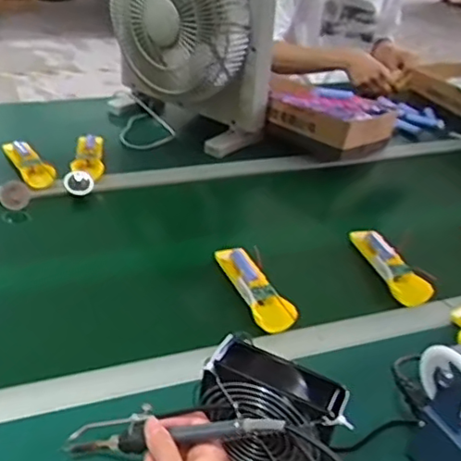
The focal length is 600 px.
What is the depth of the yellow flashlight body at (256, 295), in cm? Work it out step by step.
Endpoints: (217, 250), (288, 329)
True size ≈ 14.0 cm
Size in the image = √((288 − 217)² + (329 − 250)²) = 106 px
Depth = focal length × true size ÷ size in the image = 600 × 14.0 ÷ 106 = 79.2 cm
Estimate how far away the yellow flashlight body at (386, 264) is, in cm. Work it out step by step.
Endpoints: (352, 231), (424, 303)
True size ≈ 14.5 cm
Size in the image = √((424 − 352)² + (303 − 231)²) = 102 px
Depth = focal length × true size ÷ size in the image = 600 × 14.5 ÷ 102 = 85.3 cm
